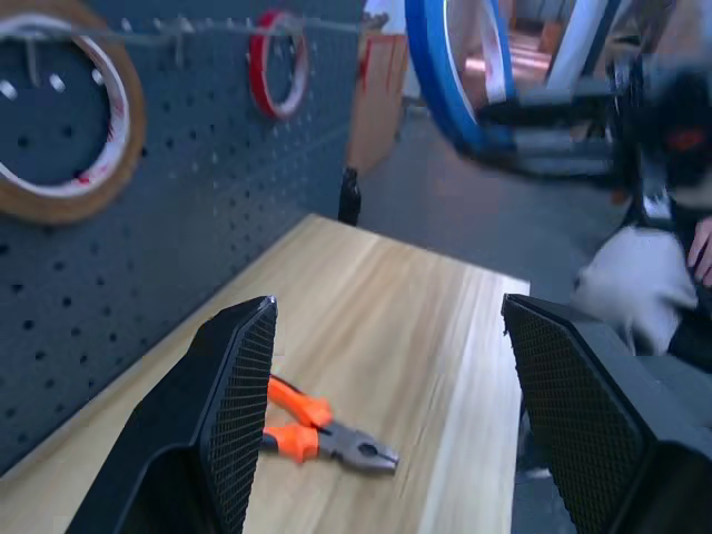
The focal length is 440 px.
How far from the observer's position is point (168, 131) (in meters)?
0.287

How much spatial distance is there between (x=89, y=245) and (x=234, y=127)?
0.501ft

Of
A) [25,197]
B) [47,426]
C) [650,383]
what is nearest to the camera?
[650,383]

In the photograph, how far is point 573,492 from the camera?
74 mm

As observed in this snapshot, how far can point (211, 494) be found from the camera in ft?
0.202

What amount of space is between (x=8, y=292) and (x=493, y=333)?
38.3 centimetres

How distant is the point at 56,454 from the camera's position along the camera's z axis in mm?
261

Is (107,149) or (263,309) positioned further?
(107,149)

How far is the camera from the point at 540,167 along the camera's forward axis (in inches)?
8.62

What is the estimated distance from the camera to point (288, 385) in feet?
1.087

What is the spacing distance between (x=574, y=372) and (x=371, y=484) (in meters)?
0.243

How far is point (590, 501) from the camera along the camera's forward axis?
6.9cm

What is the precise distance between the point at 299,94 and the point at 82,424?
1.120ft

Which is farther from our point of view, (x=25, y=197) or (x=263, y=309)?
(x=25, y=197)

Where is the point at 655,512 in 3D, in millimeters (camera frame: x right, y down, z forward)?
(42, 35, 61)

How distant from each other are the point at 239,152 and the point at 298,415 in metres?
0.220

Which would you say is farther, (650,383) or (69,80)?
(69,80)

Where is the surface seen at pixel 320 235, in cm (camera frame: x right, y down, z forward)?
(-4.3, -4.1, 53.2)

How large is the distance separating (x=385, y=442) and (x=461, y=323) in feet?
0.559

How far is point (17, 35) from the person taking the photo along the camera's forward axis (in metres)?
0.178

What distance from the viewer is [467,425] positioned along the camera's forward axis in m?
0.334

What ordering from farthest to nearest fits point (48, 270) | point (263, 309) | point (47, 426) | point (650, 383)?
1. point (47, 426)
2. point (48, 270)
3. point (263, 309)
4. point (650, 383)

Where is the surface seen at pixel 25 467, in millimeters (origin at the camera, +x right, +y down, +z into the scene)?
(-192, 116, 251)
